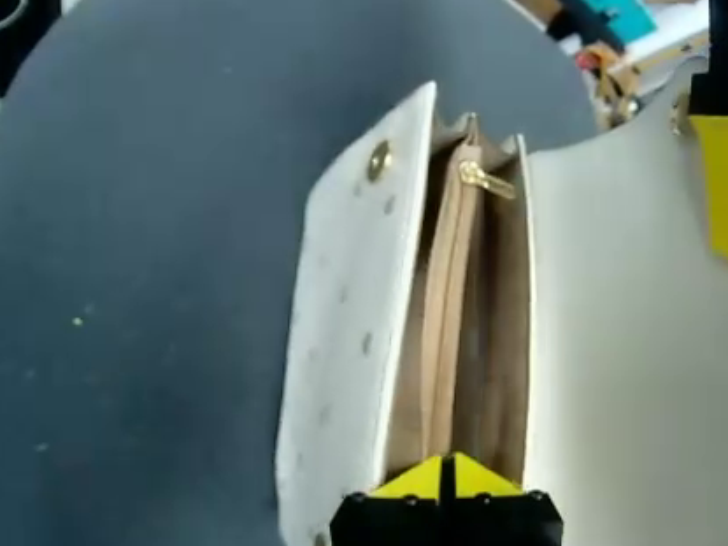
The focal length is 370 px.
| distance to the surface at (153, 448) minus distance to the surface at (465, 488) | 8.7 centimetres |
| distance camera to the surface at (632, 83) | 229.4 centimetres |
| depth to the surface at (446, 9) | 39.0 centimetres |
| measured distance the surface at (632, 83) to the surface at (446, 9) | 314.5 centimetres |
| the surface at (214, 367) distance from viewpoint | 19.6 centimetres |
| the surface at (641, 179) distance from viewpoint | 9.5 centimetres |
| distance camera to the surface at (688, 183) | 7.7 centimetres |
